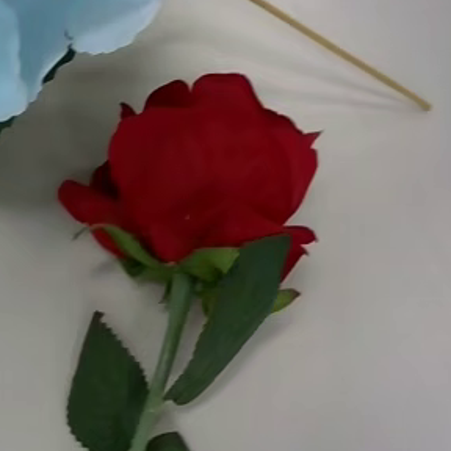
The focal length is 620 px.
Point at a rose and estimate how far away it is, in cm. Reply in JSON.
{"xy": [205, 169], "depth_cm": 19.4}
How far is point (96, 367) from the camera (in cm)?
22.4
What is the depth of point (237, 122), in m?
0.198
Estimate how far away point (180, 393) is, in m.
0.224
